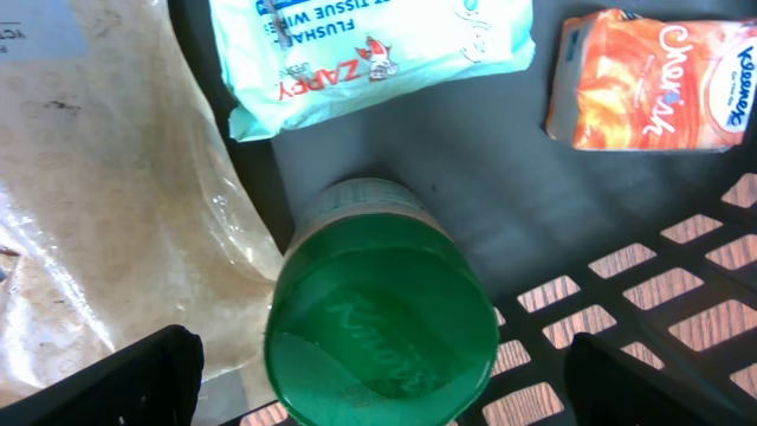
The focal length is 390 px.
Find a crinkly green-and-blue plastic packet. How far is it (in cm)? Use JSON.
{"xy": [322, 57], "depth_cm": 13.8}
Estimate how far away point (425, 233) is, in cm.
10.8
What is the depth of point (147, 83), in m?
0.138
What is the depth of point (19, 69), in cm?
11.4
